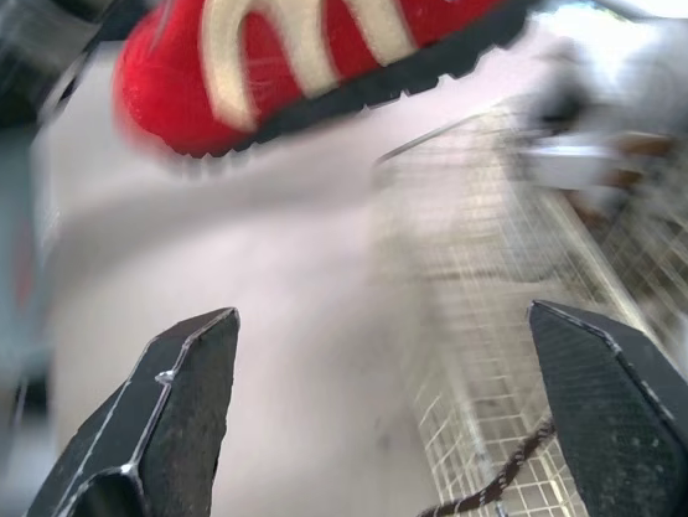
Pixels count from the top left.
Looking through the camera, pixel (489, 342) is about 330 millimetres away.
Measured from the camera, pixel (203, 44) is 149 millimetres away.
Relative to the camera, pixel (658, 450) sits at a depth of 61 millimetres.
